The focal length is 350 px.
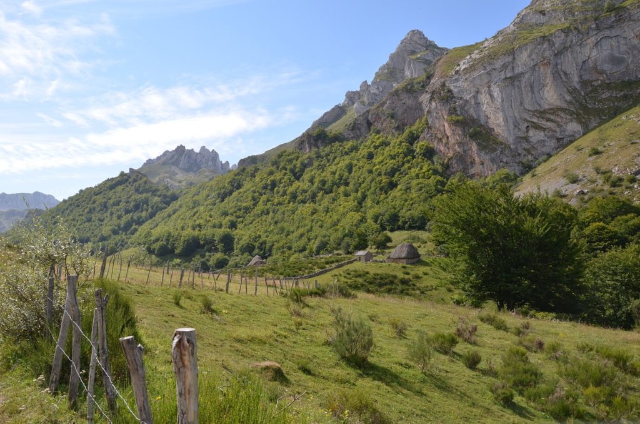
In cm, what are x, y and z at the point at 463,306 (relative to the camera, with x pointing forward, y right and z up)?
(2803, 1150, -759)

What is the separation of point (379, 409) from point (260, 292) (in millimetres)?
19057

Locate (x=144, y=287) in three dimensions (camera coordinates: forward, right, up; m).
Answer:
(18.58, -9.31, -4.03)

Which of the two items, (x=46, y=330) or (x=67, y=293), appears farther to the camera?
(x=46, y=330)

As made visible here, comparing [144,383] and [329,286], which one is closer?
[144,383]

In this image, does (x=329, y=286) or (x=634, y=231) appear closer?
(x=329, y=286)

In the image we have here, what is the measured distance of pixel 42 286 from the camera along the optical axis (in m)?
7.27

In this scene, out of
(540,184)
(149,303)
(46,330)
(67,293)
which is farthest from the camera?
(540,184)

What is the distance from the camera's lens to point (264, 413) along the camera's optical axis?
3652 millimetres

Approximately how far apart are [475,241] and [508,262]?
281 cm

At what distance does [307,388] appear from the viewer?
8.73 m

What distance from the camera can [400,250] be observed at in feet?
184

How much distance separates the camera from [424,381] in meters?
11.0

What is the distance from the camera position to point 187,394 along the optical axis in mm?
2773

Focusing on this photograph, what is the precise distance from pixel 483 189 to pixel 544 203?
478 centimetres

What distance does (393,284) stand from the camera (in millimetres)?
43938

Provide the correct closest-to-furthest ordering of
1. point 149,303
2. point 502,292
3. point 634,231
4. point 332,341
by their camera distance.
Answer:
1. point 332,341
2. point 149,303
3. point 502,292
4. point 634,231

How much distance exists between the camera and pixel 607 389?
1019 centimetres

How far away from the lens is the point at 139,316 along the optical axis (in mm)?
12297

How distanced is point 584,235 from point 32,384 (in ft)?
189

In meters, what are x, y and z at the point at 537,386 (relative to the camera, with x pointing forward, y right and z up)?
(11.12, 6.90, -5.53)

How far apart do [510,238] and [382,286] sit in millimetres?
19293

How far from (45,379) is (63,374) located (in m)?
0.27
